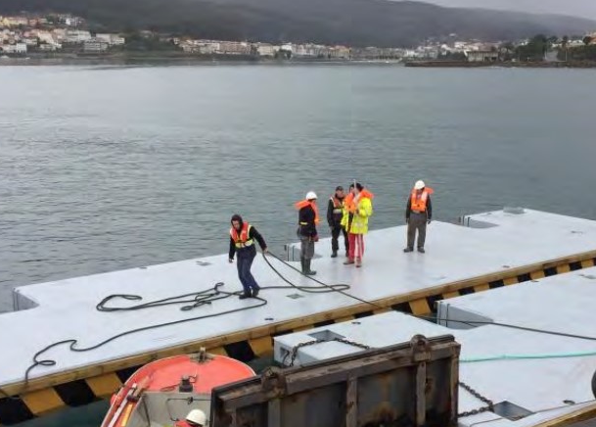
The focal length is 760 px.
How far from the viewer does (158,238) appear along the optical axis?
83.8 ft

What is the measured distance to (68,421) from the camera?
439 inches

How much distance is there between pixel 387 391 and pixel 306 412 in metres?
0.80

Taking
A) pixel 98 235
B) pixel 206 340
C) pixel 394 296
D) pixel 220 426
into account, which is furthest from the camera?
pixel 98 235

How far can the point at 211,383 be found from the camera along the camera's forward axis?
9.46m

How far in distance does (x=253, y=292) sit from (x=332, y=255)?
10.3 feet

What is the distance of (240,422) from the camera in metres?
5.59

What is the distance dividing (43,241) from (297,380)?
2078 cm

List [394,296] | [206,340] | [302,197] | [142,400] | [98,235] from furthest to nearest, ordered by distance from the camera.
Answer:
[302,197], [98,235], [394,296], [206,340], [142,400]

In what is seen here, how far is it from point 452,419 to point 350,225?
881cm

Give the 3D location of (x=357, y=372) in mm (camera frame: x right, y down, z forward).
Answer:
(480, 1281, 6171)

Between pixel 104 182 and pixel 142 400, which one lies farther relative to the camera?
pixel 104 182

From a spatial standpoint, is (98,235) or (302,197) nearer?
(98,235)

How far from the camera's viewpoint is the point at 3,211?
96.6 feet

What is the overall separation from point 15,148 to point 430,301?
3926 centimetres

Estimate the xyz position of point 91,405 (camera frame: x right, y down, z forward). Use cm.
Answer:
(-308, 287, 1135)

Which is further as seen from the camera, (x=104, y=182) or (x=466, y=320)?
(x=104, y=182)

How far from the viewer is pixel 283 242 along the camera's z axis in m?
24.9

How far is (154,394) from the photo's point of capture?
898cm

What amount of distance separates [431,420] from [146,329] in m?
6.52

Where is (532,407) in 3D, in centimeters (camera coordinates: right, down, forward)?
(289, 239, 948)

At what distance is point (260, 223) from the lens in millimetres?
27640

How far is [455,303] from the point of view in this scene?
44.1 ft
